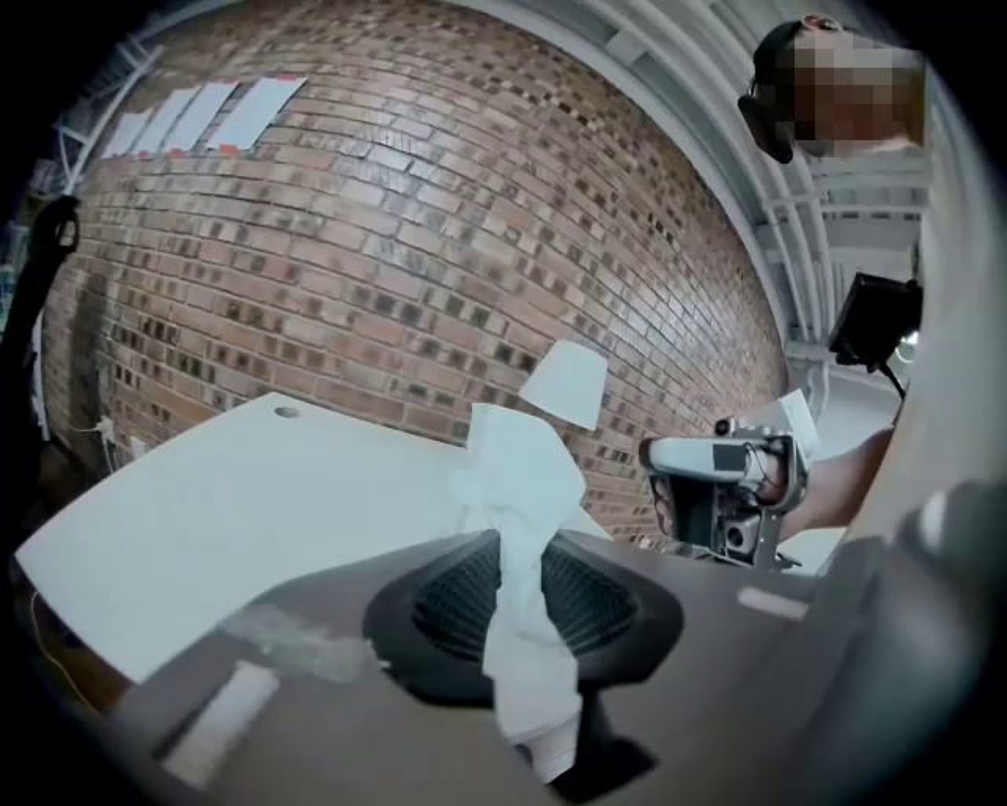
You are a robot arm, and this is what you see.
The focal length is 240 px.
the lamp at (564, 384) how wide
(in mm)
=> About 157 millimetres
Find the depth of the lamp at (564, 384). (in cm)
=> About 49.1 centimetres
